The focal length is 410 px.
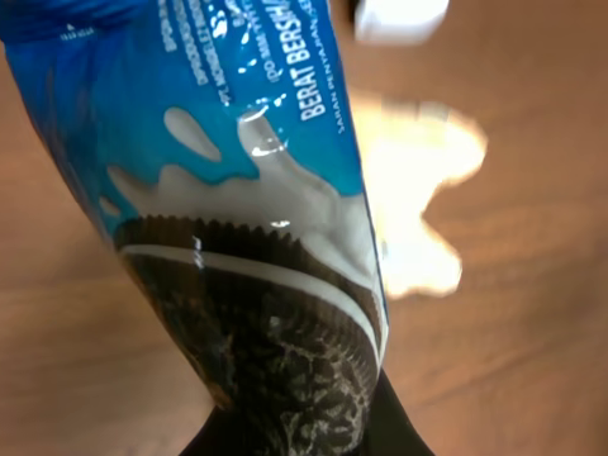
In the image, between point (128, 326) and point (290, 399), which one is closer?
point (290, 399)

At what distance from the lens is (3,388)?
1.156ft

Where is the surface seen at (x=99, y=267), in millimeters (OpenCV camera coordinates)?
(-186, 36, 371)

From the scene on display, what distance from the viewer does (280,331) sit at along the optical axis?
2.48 inches

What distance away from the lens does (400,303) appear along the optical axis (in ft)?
1.450

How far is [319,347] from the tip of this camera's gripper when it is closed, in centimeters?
3.6

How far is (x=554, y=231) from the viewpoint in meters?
0.490

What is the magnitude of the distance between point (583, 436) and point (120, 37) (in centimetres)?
64.3

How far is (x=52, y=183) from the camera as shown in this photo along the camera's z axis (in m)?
0.361

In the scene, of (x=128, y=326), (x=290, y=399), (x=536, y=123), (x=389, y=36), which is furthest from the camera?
(x=536, y=123)

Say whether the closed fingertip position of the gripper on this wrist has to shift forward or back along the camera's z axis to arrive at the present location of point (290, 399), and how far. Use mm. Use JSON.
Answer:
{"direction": "back", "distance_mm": 33}

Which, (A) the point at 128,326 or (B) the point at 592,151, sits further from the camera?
(B) the point at 592,151

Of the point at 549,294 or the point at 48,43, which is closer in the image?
the point at 48,43

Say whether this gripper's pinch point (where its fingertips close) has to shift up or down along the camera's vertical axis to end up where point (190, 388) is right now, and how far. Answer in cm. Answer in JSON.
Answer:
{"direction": "down", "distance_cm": 11.9}

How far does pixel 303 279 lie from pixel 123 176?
3.4 centimetres

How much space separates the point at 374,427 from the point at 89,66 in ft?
0.239

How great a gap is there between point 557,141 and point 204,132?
1.776ft

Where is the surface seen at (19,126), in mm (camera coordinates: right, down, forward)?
(-249, -89, 355)

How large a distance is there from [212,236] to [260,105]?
0.021m

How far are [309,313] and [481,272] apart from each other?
1.481ft

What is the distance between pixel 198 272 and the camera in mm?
65

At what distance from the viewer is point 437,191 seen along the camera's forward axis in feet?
1.483

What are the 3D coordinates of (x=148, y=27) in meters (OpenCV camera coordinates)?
(-0.023, -0.030, 0.062)

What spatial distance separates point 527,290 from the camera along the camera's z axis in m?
0.481

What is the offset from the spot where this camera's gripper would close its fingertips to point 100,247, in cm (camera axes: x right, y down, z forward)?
(-18.3, -1.6, 27.6)

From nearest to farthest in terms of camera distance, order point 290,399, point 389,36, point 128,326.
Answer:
point 290,399, point 128,326, point 389,36

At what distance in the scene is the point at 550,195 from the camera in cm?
48.8
